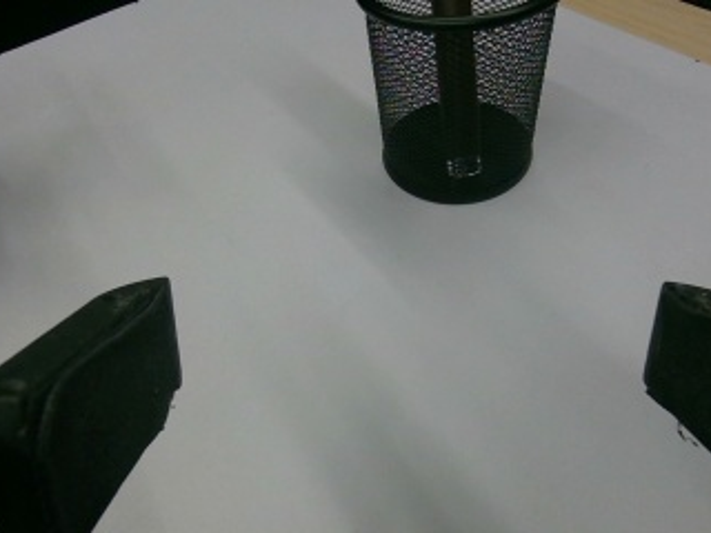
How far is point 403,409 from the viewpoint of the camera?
0.622 feet

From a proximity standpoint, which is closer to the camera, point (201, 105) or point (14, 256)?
point (14, 256)

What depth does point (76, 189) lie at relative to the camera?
0.30m

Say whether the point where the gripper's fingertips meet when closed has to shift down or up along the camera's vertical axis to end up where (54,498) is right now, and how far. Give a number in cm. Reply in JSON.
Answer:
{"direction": "down", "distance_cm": 2.0}

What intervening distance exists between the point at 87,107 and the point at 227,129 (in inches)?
4.91

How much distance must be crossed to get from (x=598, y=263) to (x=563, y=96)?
0.418ft

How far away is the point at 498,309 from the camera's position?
0.21m

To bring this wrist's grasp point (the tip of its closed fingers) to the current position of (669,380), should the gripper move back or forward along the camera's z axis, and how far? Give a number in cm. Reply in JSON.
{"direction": "back", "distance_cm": 3.2}

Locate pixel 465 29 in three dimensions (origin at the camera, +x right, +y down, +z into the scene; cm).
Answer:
(4.0, -8.6, 17.4)

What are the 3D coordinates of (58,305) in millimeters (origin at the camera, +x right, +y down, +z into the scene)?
(-151, 20, 249)

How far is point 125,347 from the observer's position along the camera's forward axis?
0.07 meters

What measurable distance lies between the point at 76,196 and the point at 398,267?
209 mm

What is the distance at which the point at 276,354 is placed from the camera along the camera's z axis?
21.3cm

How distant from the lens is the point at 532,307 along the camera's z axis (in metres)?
0.21

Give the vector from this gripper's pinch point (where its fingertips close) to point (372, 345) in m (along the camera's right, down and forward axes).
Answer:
(-0.005, 0.028, 0.097)

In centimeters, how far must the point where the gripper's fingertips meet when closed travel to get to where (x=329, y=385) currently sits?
10.1

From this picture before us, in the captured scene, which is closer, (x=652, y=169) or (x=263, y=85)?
(x=652, y=169)

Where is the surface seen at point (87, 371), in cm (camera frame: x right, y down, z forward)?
(-3.4, 1.3, 6.2)

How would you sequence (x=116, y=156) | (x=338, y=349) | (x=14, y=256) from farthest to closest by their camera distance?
(x=116, y=156) → (x=14, y=256) → (x=338, y=349)

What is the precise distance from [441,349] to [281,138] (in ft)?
0.58

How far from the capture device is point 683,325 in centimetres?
7.6

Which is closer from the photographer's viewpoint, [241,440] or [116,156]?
[241,440]

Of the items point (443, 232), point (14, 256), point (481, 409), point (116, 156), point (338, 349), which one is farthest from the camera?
point (116, 156)

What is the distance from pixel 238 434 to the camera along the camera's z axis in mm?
194

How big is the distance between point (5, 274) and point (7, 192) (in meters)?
0.08

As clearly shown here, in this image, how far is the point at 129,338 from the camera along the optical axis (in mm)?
71

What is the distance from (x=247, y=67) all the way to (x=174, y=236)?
0.542ft
